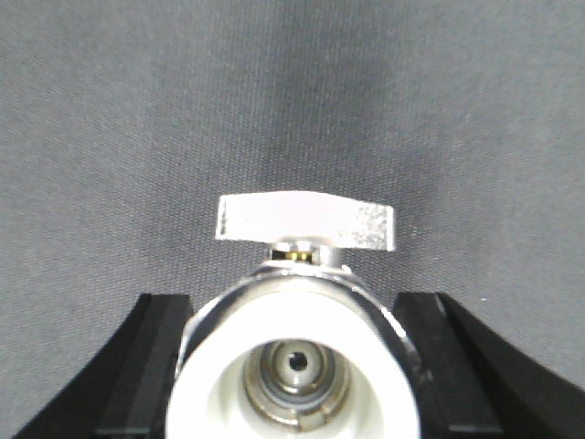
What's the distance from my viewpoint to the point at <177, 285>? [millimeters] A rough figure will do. Roughly 221 millimetres.
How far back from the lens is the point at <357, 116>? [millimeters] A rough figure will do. The point at <357, 116> sits about 224 millimetres away.
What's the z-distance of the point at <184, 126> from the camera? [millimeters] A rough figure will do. I'd say 223 millimetres.
